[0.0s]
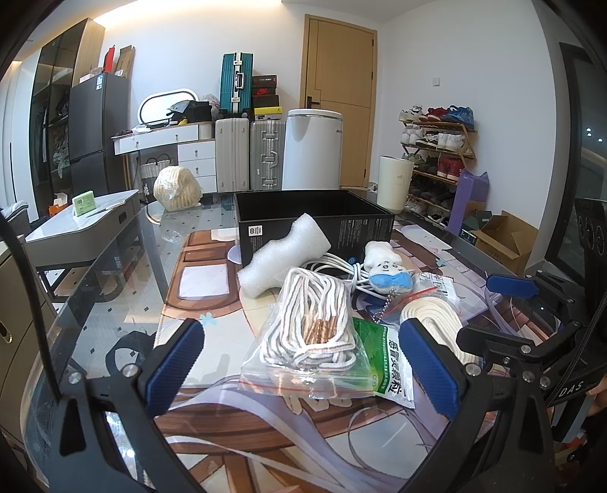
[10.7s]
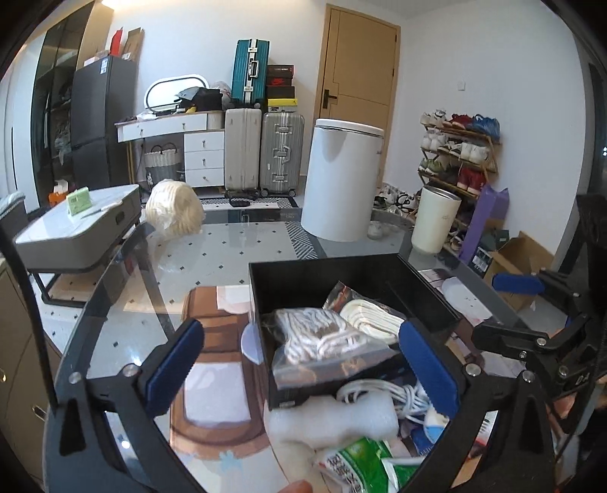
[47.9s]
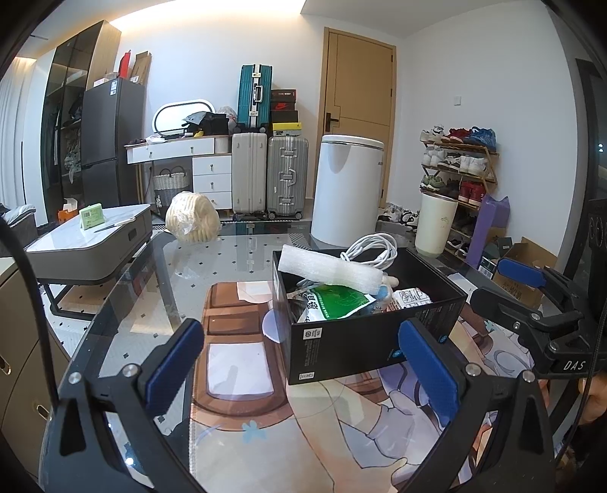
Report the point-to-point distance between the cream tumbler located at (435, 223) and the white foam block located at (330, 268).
34.0 cm
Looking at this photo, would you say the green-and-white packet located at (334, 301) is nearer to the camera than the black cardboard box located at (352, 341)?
no
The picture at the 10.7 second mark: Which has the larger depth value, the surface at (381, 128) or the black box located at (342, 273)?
the surface at (381, 128)
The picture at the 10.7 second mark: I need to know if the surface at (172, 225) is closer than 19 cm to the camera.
no
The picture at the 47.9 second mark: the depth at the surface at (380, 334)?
17.0 cm
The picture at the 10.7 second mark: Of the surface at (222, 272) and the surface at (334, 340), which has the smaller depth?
the surface at (334, 340)
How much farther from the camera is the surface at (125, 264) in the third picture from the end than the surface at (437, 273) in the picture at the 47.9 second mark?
3.7 cm
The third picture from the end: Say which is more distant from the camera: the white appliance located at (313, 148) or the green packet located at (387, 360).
the white appliance
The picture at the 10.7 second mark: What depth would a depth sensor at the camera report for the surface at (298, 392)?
14.2 cm
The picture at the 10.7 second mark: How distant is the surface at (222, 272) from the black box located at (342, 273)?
17.4 cm
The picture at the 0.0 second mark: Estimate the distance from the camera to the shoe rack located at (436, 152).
147.1 cm
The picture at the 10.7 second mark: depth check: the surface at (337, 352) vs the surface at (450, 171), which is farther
the surface at (450, 171)
